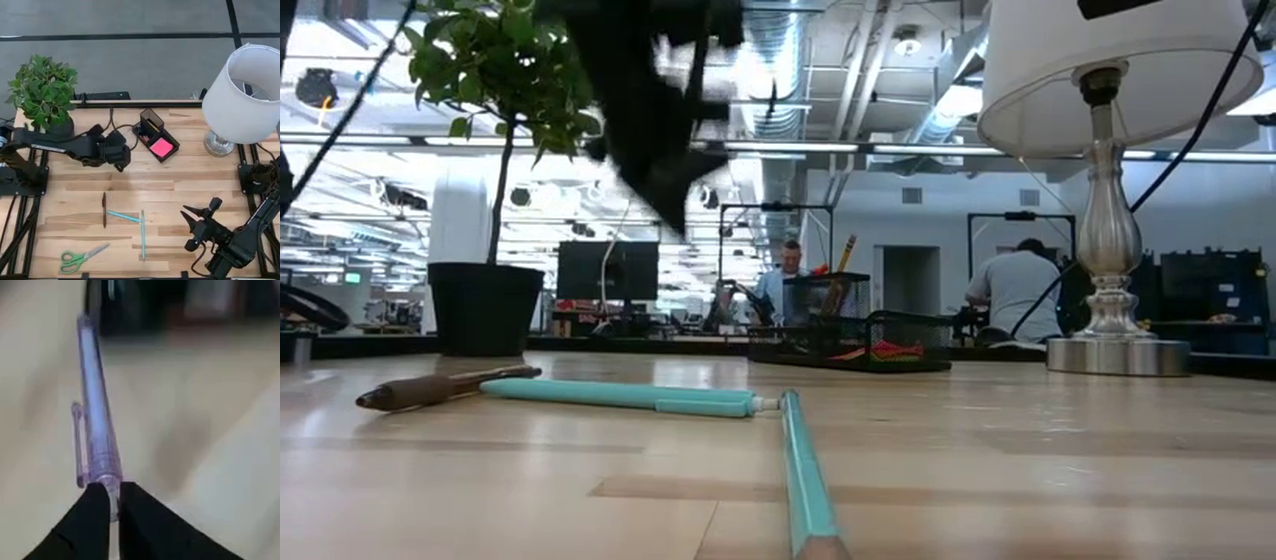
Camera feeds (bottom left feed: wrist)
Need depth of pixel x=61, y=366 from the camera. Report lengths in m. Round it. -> about 0.27 m
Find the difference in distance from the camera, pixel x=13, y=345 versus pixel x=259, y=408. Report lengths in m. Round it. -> about 0.06 m
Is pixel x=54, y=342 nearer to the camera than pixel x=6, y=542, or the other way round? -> pixel x=6, y=542
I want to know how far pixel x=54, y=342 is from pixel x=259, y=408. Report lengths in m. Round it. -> about 0.15 m
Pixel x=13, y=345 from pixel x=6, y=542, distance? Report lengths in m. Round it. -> about 0.15 m
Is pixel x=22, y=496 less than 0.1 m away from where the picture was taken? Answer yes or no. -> no
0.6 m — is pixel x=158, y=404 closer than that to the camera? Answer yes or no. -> yes
